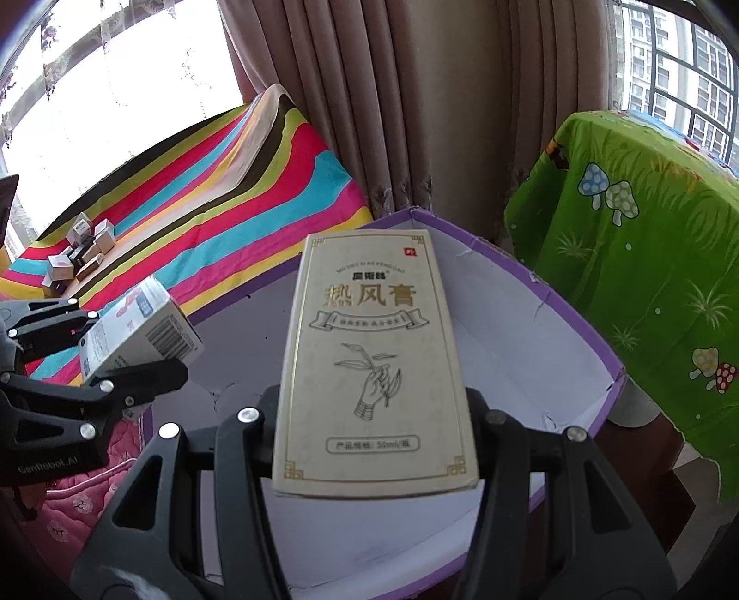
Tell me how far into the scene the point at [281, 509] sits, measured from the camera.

Maybe 19.7 cm.

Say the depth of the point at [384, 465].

About 6.4 cm.

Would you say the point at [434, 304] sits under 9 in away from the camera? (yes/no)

yes

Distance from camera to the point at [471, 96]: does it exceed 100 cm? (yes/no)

no

